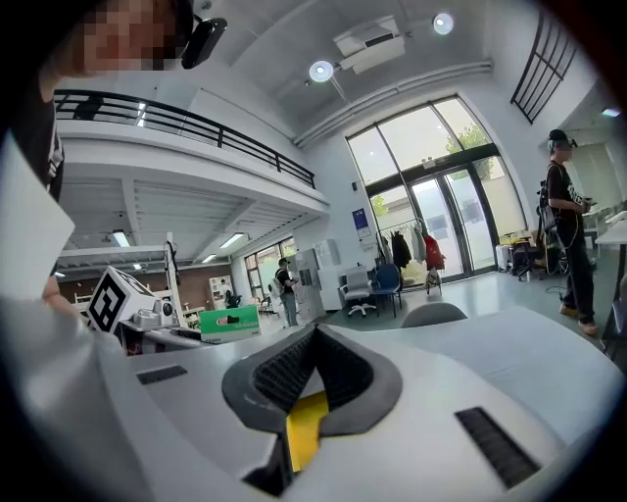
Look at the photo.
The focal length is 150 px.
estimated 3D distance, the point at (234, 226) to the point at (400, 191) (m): 4.06
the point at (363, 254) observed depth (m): 3.33
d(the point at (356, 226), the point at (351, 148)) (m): 2.33
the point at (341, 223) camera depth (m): 3.59
